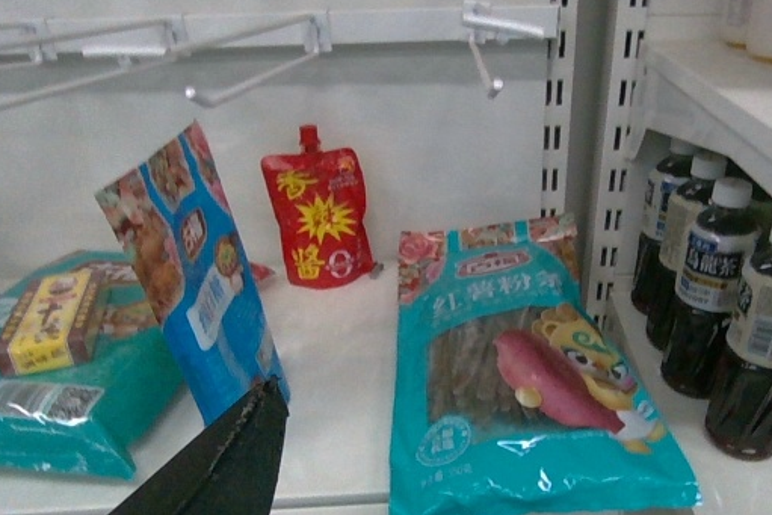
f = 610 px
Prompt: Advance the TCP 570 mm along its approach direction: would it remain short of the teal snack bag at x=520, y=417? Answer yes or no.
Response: No

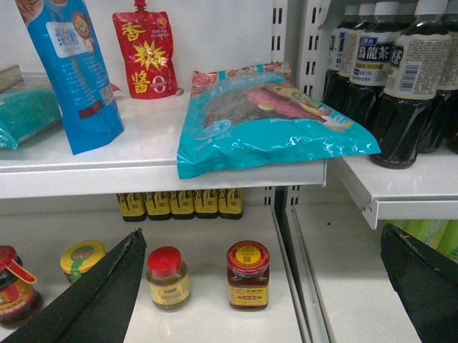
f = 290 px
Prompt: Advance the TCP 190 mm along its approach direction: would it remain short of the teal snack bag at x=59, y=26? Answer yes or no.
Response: Yes

